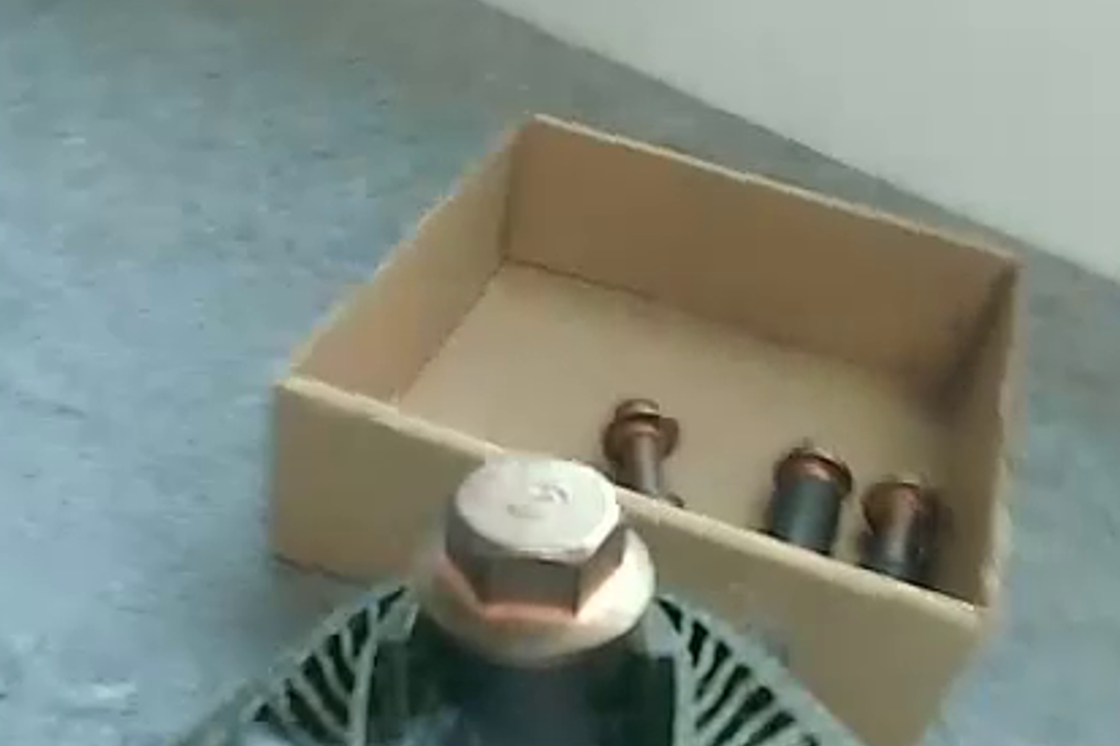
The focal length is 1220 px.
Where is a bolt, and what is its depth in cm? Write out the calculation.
Position in the image: (901, 508)
Endpoints: (865, 524), (935, 533)
Size in the image = sqrt((935 - 865)^2 + (533 - 524)^2) = 71 px
True size ≈ 1.8 cm
Depth = focal length * true size / size in the image = 1220 * 1.8 / 71 = 30.9 cm
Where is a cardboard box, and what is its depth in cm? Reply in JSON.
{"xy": [592, 272], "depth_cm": 40.0}
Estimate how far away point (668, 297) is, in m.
0.398
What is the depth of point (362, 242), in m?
0.423
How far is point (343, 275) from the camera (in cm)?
40.6
